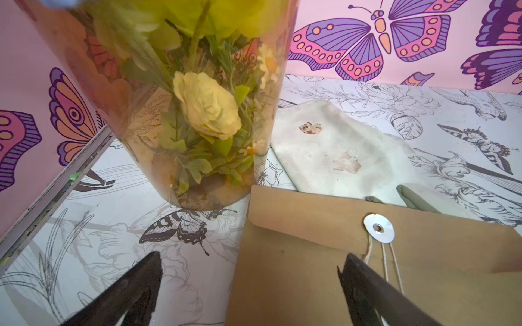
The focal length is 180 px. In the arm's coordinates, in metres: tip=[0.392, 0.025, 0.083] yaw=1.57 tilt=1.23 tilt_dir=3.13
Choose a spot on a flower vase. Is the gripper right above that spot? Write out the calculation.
Flower vase: at (197, 158)
Going straight down, the gripper lands at: (250, 289)
Offset right in the picture ~ -0.039 m
Offset up in the picture ~ 0.063 m
Picture right, in the arm's axes = (cos(yaw), sin(yaw)) = (cos(1.57), sin(1.57)) = (0.001, 1.000)
Picture up, in the arm's axes = (-sin(yaw), cos(yaw)) = (-1.000, 0.001)
Move = offset right * picture right + offset up * picture up = -0.039 * (0.001, 1.000) + 0.063 * (-1.000, 0.001) = (-0.063, -0.039) m
Goal = tip + move = (0.392, 0.025) + (-0.063, -0.039) = (0.329, -0.014) m
Distance to move = sqrt((-0.063)**2 + (-0.039)**2) = 0.074 m
Lined up (within 0.02 m)? 0.074 >= 0.02, so no
